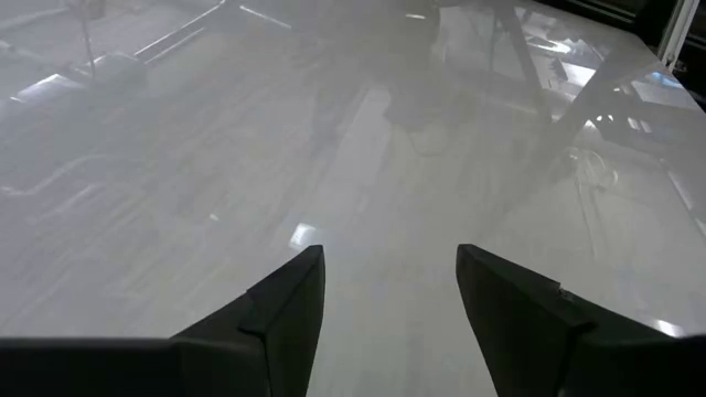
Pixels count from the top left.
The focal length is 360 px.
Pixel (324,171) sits 20.3 cm from the camera.
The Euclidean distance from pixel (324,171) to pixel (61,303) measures 12.9 cm.
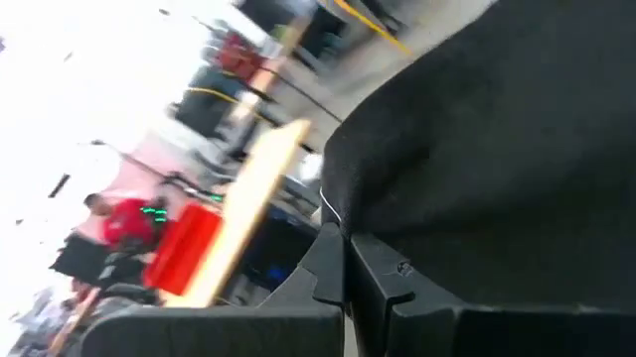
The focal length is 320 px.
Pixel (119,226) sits 328.0 cm from the camera.
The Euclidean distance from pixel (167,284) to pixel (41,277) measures 280.2 cm.
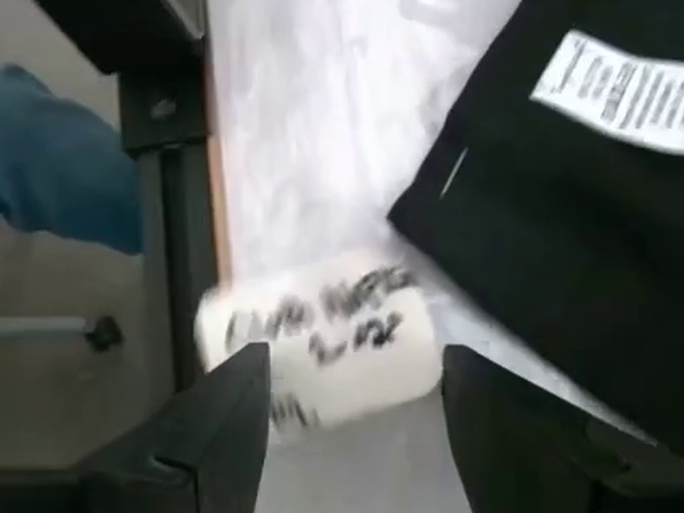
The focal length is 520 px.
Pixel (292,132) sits 14.1 cm from the camera.
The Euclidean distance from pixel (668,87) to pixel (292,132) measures 9.6 cm.
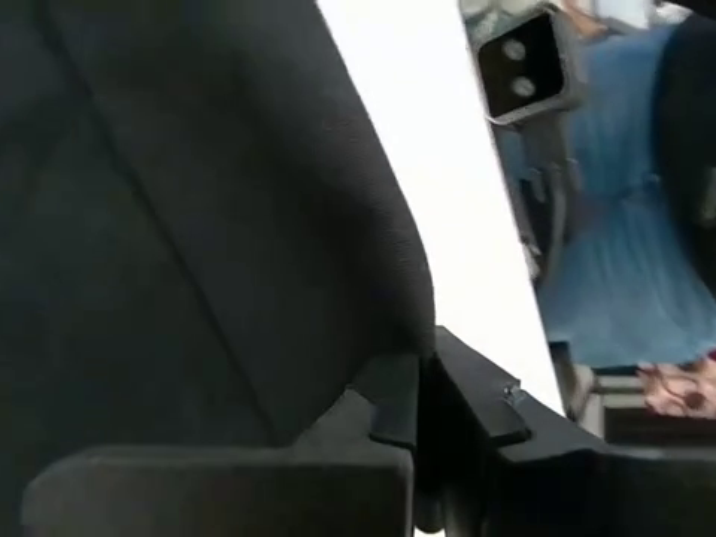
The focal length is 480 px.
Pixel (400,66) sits 20.9 cm from the camera.
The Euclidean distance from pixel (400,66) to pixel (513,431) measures 18.4 cm.
